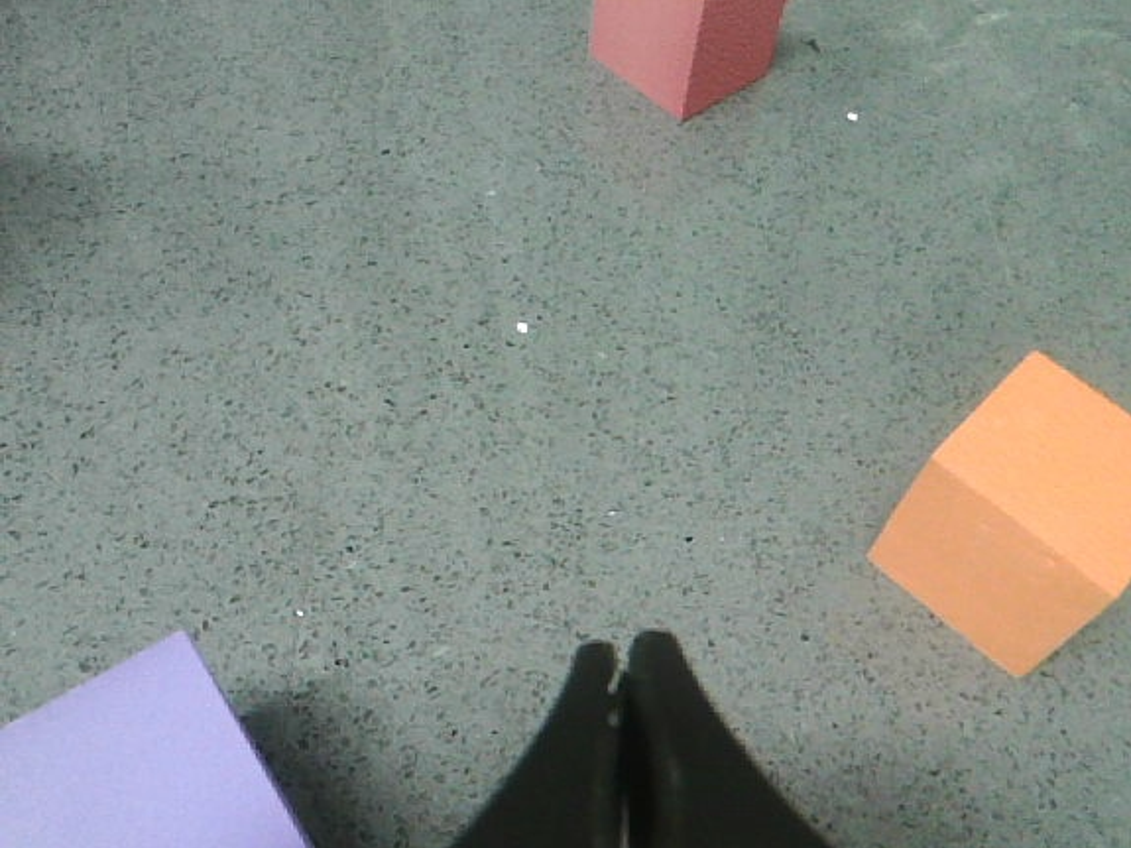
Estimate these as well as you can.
Prompt: If this picture were rotated 180 degrees, would the purple cube at (x=150, y=829) end up to the left or right of the orange cube at (x=1029, y=520)?
Options: left | right
Response: right

Prompt: Suppose the planner flips the frame vertically. Which side, right or left, holds the orange cube at (x=1029, y=520)?
Options: left | right
Response: right

Prompt: If objects were handed over in order from the top of the image to the bottom, which of the purple cube at (x=150, y=829) or the orange cube at (x=1029, y=520) would be handed over first?
Options: the orange cube | the purple cube
Response: the orange cube

